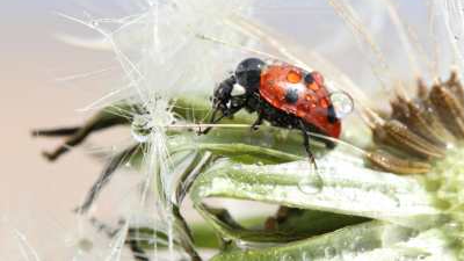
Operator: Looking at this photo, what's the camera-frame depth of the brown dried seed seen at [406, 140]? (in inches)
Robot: 1.7
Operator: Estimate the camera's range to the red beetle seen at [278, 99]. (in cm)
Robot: 4.1
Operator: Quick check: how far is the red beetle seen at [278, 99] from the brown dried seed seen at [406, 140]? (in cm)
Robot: 0.8
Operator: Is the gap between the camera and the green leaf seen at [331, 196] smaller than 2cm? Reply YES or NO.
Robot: NO.
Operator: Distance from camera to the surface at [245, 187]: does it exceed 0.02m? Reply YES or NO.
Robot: YES.
